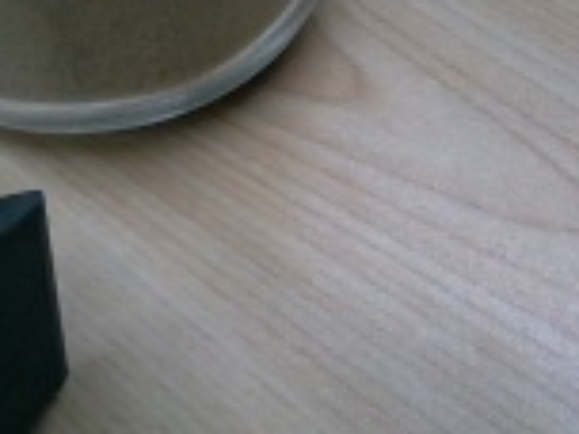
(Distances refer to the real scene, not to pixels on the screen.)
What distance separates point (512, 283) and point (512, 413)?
22mm

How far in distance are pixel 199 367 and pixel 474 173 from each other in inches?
2.27

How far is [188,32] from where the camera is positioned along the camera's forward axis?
0.139 m

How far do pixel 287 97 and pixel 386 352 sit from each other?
2.19 inches

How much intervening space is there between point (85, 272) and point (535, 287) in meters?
0.074

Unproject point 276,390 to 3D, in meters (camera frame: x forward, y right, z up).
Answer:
(0.128, -0.002, -0.026)

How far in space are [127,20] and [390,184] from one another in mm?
52

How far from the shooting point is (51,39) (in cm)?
13.4

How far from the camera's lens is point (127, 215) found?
0.486 ft

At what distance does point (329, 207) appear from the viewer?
0.145 metres

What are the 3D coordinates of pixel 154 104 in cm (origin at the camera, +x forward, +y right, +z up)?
(14.9, -2.3, 2.0)

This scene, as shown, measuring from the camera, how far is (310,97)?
6.26 inches

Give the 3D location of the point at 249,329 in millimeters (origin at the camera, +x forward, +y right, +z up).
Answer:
(134, -6, -18)

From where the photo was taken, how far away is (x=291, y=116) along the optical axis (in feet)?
0.514

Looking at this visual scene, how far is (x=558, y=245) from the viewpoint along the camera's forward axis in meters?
0.137

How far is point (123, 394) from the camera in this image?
0.130 meters

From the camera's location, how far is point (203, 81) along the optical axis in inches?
5.83
